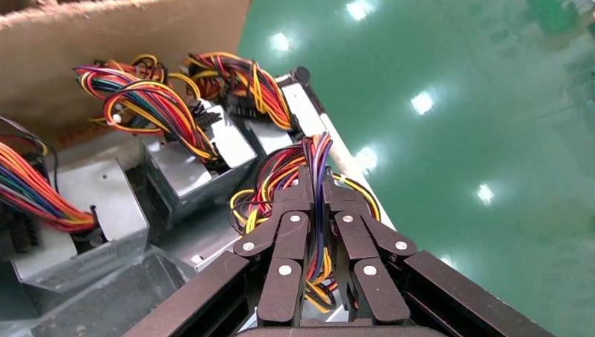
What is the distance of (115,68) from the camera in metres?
0.259

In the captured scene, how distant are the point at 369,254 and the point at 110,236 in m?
0.206

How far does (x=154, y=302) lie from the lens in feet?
1.129

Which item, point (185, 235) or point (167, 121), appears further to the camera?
point (185, 235)

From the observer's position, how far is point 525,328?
70 mm

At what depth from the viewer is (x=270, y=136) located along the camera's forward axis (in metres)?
0.315

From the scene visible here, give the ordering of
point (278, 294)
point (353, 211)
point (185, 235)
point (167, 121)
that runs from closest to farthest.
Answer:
point (278, 294) → point (353, 211) → point (167, 121) → point (185, 235)

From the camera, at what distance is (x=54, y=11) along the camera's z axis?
0.722ft

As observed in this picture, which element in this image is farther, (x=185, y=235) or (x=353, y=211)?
(x=185, y=235)

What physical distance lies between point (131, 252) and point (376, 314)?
0.922 ft

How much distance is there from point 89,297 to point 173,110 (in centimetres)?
22.6

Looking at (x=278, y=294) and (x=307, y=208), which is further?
(x=307, y=208)

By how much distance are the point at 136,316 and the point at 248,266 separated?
0.311 m

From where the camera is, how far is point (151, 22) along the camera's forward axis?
0.919 ft

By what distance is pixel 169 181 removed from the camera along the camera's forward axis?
0.867ft

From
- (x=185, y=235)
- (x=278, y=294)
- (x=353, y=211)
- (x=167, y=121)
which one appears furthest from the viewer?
(x=185, y=235)

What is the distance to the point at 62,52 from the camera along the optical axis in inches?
9.67

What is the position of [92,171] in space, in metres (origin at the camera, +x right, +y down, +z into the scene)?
(-0.151, 0.002, 0.237)

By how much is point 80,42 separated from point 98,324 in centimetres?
26.3

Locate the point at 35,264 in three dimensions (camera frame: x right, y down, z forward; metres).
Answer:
(-0.167, 0.062, 0.203)

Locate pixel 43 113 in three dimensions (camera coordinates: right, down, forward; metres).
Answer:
(-0.227, -0.049, 0.286)

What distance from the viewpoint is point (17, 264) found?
0.199m

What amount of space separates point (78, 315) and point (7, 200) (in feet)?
0.583
